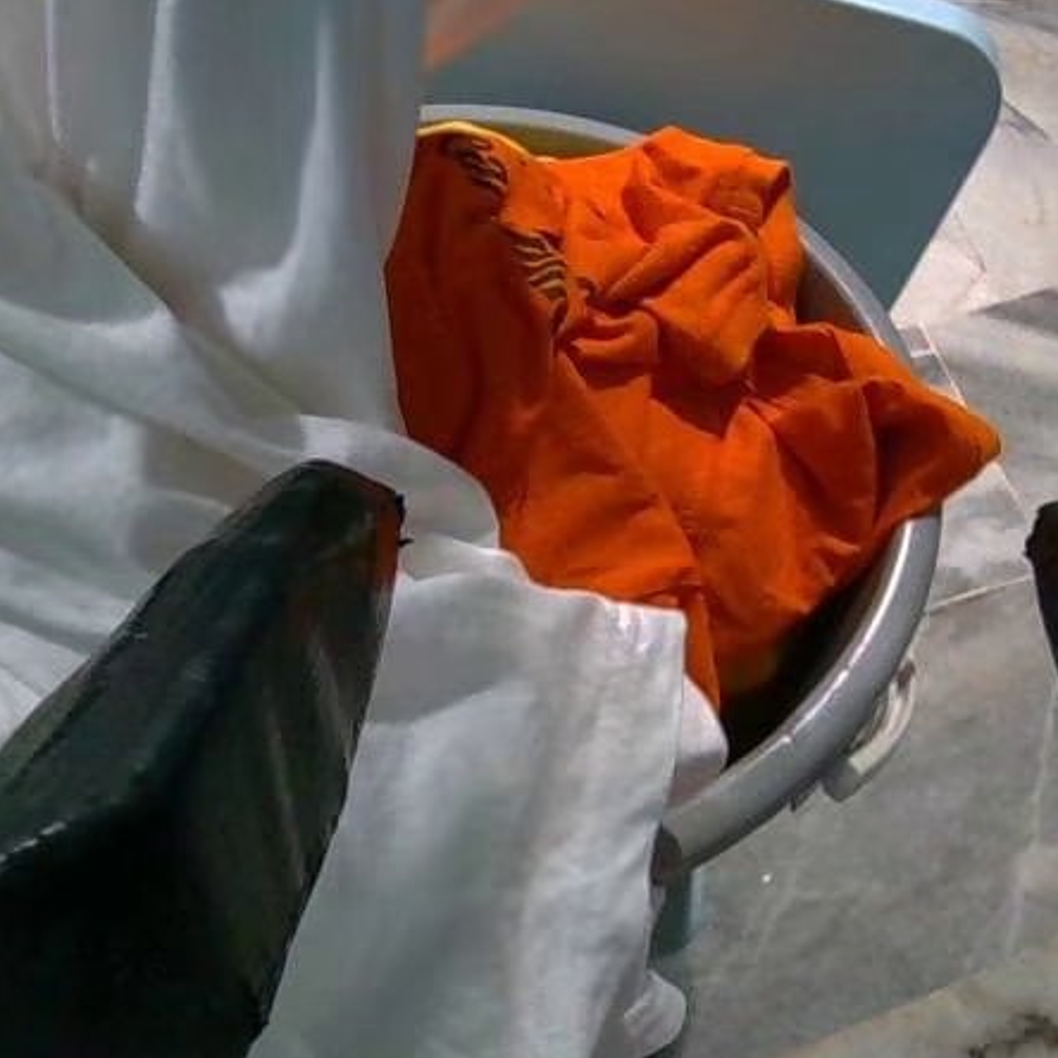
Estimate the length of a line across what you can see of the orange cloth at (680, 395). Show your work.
Real size ≈ 19.0 cm
Edge pixels: (448, 127), (843, 583)
Size in the image = √((843 - 448)² + (583 - 127)²) = 603 px
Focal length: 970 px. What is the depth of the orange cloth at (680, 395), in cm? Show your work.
Depth = focal length × real size / size in the image = 970 × 19.0 / 603 = 30.6 cm
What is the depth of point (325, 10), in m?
0.177
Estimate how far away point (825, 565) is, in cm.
31.1
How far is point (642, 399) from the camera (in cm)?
31.0
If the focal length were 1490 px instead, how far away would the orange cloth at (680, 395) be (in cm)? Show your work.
Depth = focal length × real size / size in the image = 1490 × 19.0 / 603 = 46.9 cm
